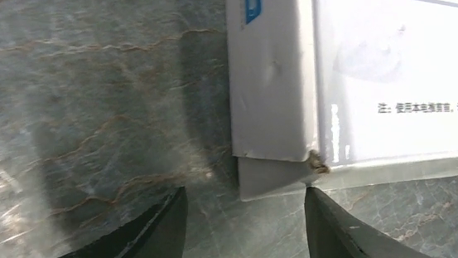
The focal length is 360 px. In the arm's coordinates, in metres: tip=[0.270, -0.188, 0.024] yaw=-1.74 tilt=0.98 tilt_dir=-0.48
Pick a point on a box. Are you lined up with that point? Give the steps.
Box: pixel (412, 58)
Spot straight below the gripper: (232, 194)
Error right in the picture ≈ 0.042 m
Error up in the picture ≈ 0.050 m
Picture right, in the arm's axes = (cos(yaw), sin(yaw)) = (cos(-1.74), sin(-1.74)) = (-0.168, -0.986)
Picture up, in the arm's axes = (-sin(yaw), cos(yaw)) = (0.986, -0.168)
Move = error right × picture right + error up × picture up = 0.042 × (-0.168, -0.986) + 0.050 × (0.986, -0.168) = (0.042, -0.050) m
Target = tip + move = (0.270, -0.188) + (0.042, -0.050) = (0.312, -0.238) m
Length of the move = √(0.042² + (-0.050)²) = 0.065 m
Lined up (within 0.02 m)? 0.065 ≥ 0.02, so no
